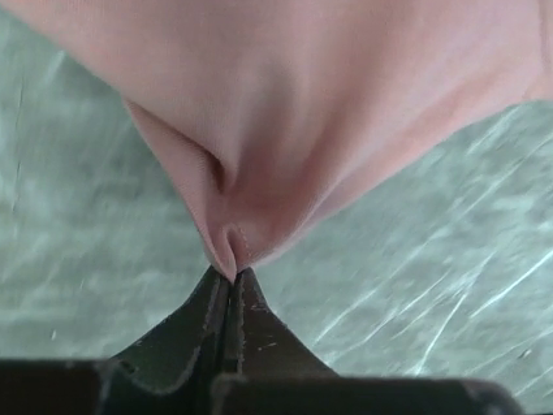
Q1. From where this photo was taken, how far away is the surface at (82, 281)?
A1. 18.8 centimeters

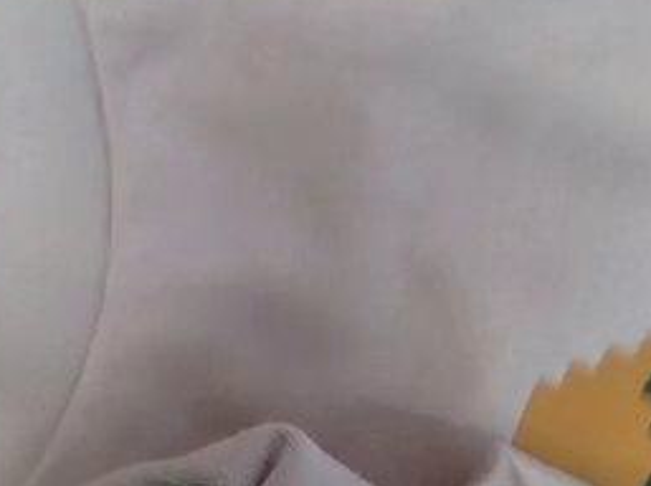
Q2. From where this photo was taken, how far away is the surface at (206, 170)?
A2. 19.2 centimeters

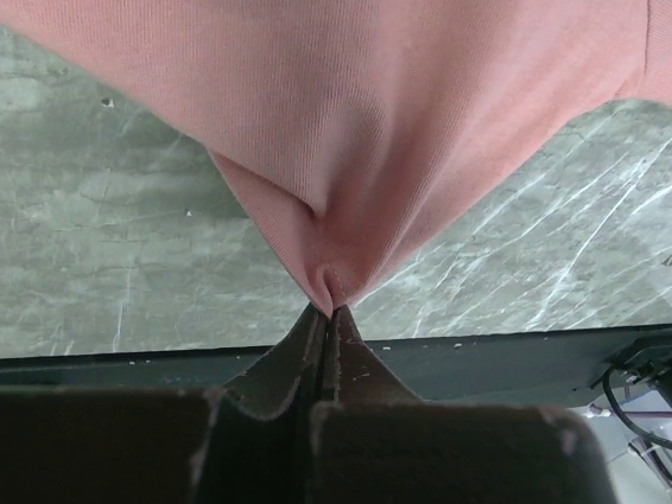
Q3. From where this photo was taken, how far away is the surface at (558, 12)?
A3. 13.8 centimeters

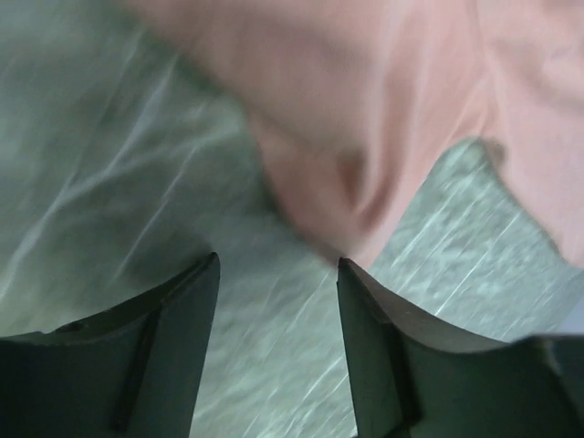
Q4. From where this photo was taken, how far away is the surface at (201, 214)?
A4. 13.8 centimeters

